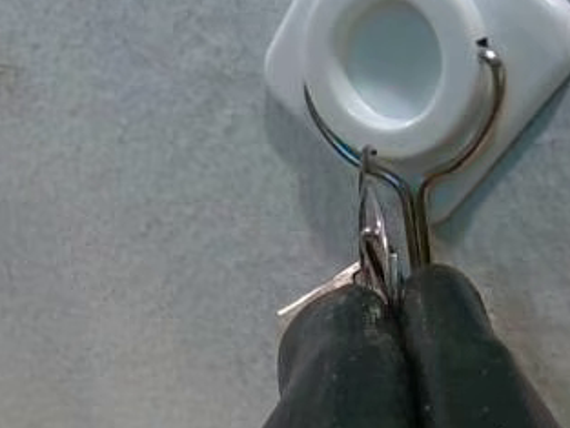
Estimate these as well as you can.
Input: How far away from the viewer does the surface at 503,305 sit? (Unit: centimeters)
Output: Close to 11.1 cm.
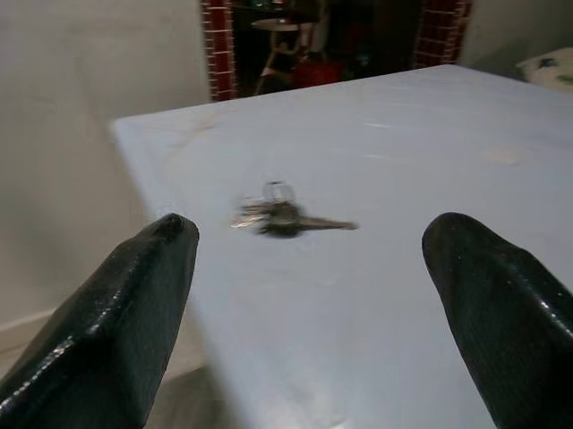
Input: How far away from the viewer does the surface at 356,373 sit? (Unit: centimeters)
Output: Close to 19.1 cm.
